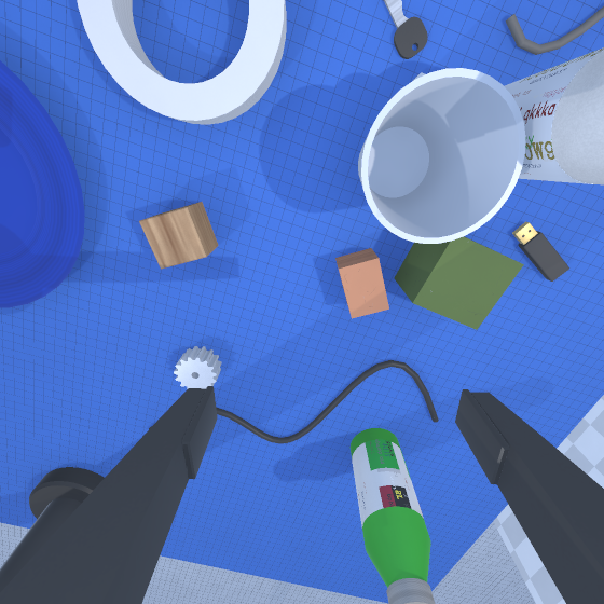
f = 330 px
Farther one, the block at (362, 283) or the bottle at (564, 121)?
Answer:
the block
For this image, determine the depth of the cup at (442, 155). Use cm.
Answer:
~21.0 cm
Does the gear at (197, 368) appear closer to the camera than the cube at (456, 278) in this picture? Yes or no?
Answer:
no
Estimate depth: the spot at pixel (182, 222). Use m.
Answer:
~0.216 m
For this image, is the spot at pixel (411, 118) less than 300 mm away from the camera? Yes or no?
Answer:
yes
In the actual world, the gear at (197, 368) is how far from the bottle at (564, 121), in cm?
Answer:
~27.9 cm
